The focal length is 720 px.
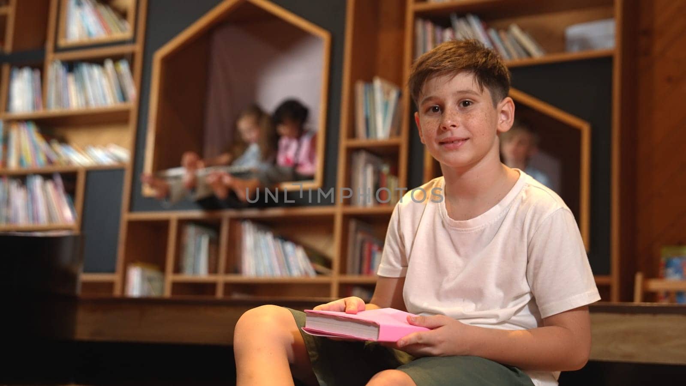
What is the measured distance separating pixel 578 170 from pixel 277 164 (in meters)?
1.49

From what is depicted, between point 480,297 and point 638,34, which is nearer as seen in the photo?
point 480,297

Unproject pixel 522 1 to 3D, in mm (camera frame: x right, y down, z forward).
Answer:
(822, -875, 3318)

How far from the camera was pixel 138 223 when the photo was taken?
3965 mm

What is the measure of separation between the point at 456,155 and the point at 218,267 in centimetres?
262

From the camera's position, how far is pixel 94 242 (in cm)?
398

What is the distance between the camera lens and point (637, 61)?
3229mm

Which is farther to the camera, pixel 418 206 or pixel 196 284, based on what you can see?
pixel 196 284

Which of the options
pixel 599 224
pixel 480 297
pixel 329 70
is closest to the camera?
pixel 480 297

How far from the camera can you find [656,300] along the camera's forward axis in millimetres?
2994

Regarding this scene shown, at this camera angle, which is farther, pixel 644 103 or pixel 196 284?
pixel 196 284

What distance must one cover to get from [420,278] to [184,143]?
3129mm

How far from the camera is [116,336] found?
95.9 inches

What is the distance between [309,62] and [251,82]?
0.38 metres

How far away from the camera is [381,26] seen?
3785 millimetres

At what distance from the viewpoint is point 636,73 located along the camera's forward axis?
127 inches

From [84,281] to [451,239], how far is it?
335cm

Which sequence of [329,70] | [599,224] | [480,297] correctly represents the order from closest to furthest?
[480,297]
[599,224]
[329,70]

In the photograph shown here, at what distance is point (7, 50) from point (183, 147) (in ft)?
4.25

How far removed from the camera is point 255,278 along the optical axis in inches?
136

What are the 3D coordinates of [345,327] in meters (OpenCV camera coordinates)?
(0.00, 0.19, 1.04)

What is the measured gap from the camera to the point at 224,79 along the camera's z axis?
4.16 metres

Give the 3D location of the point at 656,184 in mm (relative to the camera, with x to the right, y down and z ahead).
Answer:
(1361, -36, 3143)
